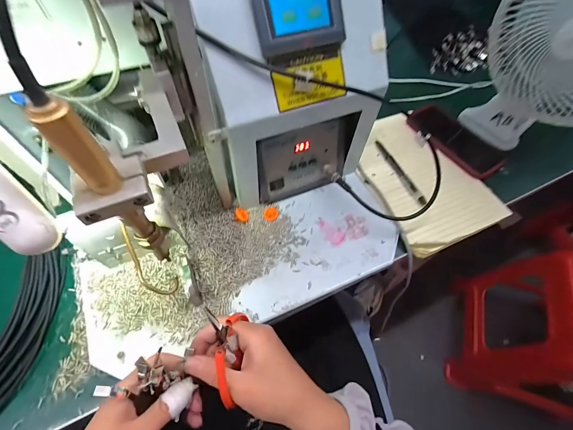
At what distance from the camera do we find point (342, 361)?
1.756 ft

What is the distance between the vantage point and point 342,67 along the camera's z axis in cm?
29.8

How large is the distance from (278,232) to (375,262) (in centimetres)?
13.2

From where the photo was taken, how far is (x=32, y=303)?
33.1cm

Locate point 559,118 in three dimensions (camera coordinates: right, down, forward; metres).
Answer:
(0.364, -0.128, 0.385)

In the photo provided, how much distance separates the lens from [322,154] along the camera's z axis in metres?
0.397

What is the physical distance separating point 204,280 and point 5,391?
0.727 feet

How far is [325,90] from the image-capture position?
0.985 ft

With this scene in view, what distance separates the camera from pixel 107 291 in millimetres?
340

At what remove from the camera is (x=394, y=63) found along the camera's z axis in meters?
0.622

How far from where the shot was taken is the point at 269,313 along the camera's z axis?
1.105ft

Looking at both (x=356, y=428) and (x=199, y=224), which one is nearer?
(x=356, y=428)

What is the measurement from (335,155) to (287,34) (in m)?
0.175

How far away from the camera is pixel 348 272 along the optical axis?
1.202 ft

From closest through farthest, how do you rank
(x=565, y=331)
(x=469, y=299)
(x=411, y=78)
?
(x=411, y=78) → (x=565, y=331) → (x=469, y=299)

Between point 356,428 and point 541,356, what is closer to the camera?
point 356,428

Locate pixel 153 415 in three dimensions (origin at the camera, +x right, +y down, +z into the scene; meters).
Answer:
(-0.106, 0.159, 0.230)

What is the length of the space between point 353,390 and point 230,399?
127 millimetres

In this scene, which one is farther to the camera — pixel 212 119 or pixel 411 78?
pixel 411 78

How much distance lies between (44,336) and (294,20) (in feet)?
1.391

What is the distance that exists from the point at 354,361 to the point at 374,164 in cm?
35.8

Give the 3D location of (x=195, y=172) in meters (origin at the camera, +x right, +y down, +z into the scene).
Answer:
(-0.136, -0.063, 0.430)

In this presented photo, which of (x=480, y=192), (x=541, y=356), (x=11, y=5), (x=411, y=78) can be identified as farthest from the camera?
(x=541, y=356)
